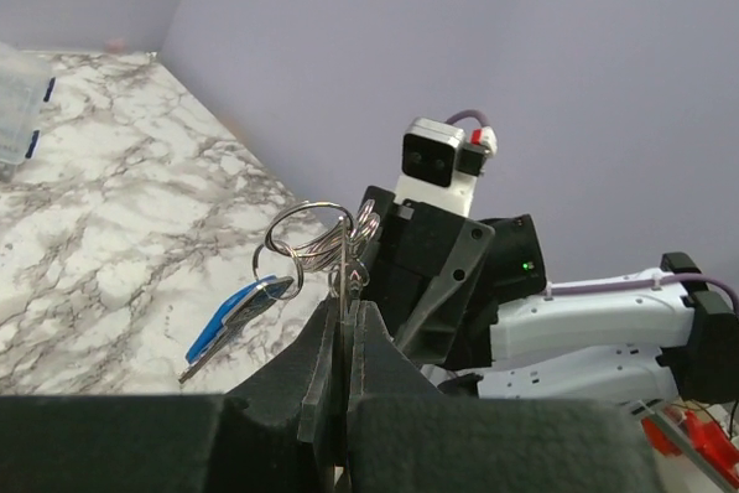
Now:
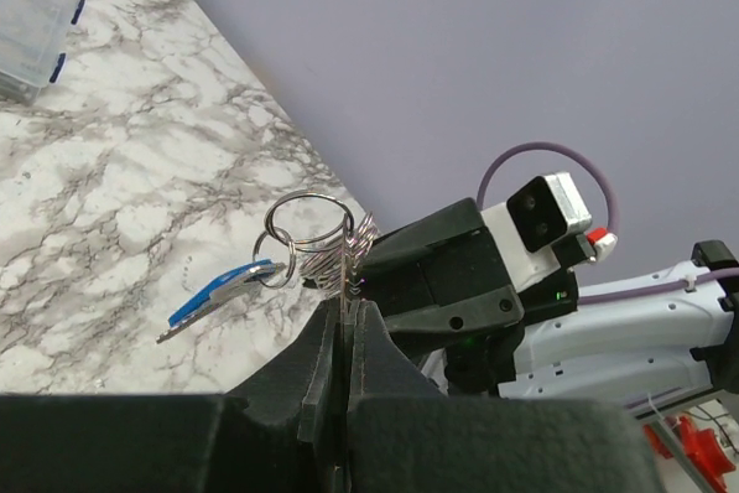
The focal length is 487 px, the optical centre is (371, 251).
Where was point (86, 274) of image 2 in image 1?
[70, 333]
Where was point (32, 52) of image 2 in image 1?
[8, 133]
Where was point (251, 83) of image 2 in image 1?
[222, 135]
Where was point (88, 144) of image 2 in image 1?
[66, 211]
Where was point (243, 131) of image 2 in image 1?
[216, 181]
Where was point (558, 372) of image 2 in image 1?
[535, 380]
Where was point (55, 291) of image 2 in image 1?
[41, 352]
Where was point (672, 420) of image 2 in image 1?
[678, 415]
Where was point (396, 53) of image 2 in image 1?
[354, 93]
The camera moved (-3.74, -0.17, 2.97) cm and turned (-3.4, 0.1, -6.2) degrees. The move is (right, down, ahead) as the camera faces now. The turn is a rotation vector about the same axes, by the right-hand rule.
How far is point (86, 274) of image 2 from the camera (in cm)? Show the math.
Same point in image 1: (70, 333)
Lens distortion: small
Without the rotation = (70, 333) rotated by (3.4, -0.1, 6.2) degrees = (65, 271)
Parallax in x = 65 − 86 = -21 px
Pixels from centre = 65 − 371 = -306 px
Depth = (focal length × move right − pixels from centre × move ahead) ÷ parallax = (487 × (-3.74) − (-306) × 2.97) ÷ (-21) = (-1821.38 − (-908.82)) ÷ (-21) = -912.56 ÷ (-21) = 43.5 cm
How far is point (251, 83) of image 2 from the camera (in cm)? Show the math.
Same point in image 1: (222, 135)
Lens distortion: small
Without the rotation = (222, 135) rotated by (3.4, -0.1, 6.2) degrees = (234, 88)
Parallax in x = 234 − 251 = -17 px
Pixels from centre = 234 − 371 = -137 px
Depth = (focal length × move right − pixels from centre × move ahead) ÷ parallax = (487 × (-3.74) − (-137) × 2.97) ÷ (-17) = (-1821.38 − (-406.89)) ÷ (-17) = -1414.49 ÷ (-17) = 83.2 cm
